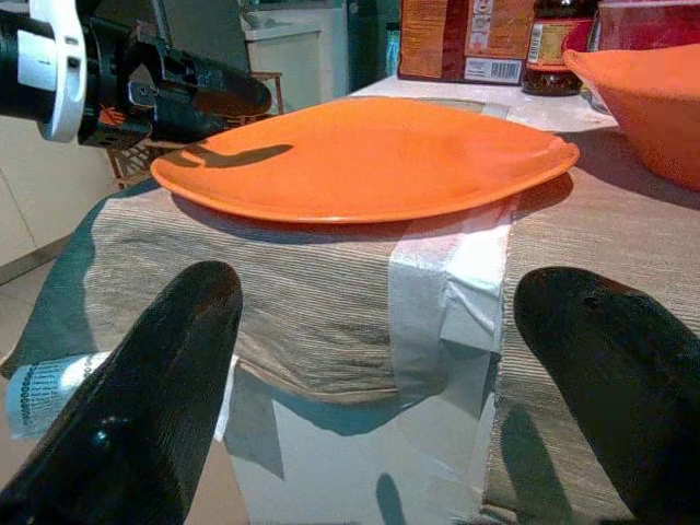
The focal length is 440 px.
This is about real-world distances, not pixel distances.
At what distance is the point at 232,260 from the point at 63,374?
0.148m

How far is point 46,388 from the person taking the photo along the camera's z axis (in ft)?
0.882

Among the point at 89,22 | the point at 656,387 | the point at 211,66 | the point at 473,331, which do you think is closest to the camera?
the point at 656,387

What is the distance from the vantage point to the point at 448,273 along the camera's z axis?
0.175 metres

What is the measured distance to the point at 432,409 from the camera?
24.2 cm

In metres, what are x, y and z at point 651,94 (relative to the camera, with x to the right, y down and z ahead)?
(0.132, -0.072, 0.193)

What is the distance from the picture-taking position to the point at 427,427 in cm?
25.2

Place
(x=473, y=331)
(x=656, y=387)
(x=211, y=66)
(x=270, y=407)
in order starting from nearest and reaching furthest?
(x=656, y=387) → (x=473, y=331) → (x=211, y=66) → (x=270, y=407)

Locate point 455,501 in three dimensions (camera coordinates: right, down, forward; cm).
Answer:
(6.6, 15.2, 27.5)

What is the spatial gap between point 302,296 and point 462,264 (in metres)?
0.075

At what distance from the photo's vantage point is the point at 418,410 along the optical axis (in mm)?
248

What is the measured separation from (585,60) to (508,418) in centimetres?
22.1

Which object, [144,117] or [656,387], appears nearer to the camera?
[656,387]

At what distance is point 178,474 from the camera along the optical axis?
0.066 meters

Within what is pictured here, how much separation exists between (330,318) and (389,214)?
0.186 feet

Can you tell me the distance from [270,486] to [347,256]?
286 mm

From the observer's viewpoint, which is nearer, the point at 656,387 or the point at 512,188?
the point at 656,387

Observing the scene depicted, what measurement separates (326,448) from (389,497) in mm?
55

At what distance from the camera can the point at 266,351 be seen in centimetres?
24.0

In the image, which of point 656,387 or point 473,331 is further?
point 473,331

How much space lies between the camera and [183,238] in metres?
0.229

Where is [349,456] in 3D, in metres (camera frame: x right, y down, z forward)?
(-0.001, 0.137, 0.305)

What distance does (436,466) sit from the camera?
0.266 metres
